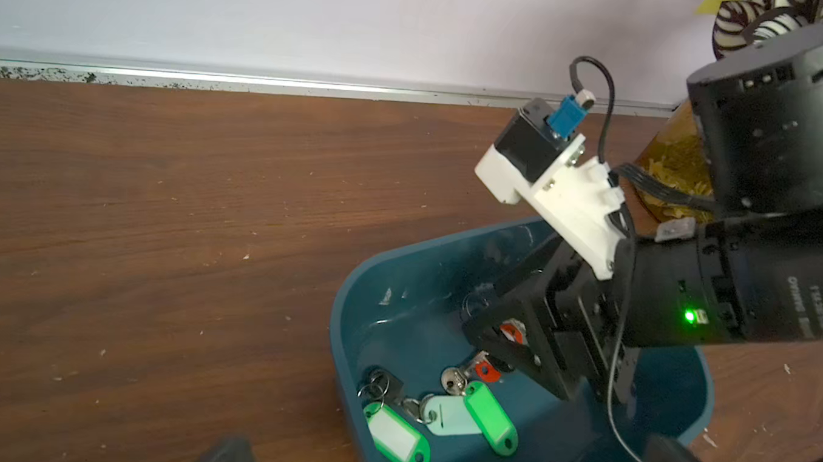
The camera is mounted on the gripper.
Which way, and how far, should the hand shift sideways to be centered on the green key tag at (488, 415) in centimetres? 3.4 cm to the right
Estimate the distance between the camera and the green key tag at (488, 415). [centimetres] 27.6 cm
